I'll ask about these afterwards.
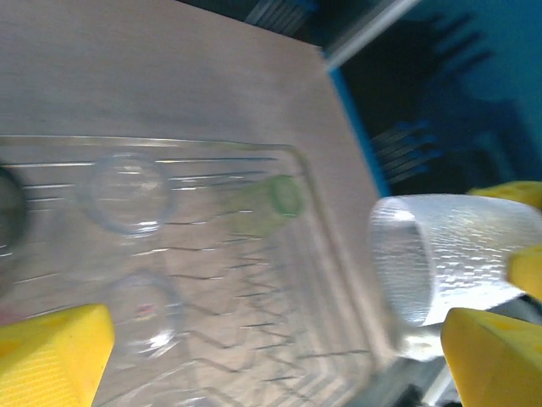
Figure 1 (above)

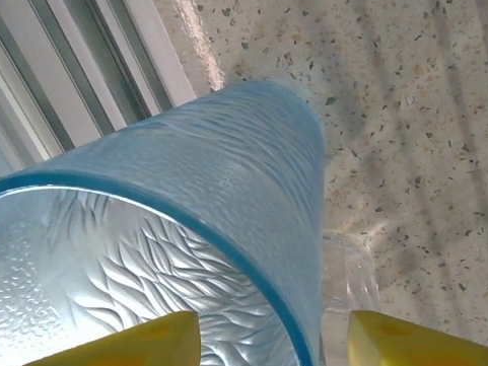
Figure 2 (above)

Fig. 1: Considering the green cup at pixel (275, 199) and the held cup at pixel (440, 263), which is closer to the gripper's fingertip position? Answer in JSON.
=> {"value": "held cup"}
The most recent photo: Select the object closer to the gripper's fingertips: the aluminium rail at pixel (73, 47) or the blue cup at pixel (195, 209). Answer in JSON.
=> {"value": "blue cup"}
